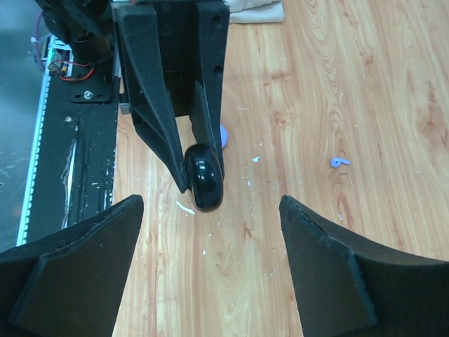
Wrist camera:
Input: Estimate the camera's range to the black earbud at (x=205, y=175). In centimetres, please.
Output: 17.5
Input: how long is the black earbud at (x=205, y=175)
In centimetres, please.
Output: 4.6
